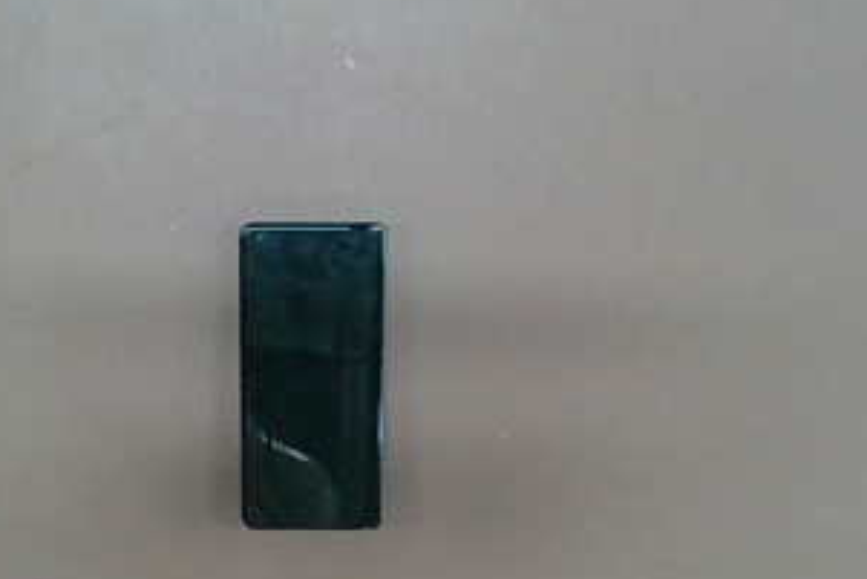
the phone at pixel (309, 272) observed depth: 545 mm
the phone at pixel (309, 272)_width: 70 mm
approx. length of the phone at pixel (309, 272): 154 mm
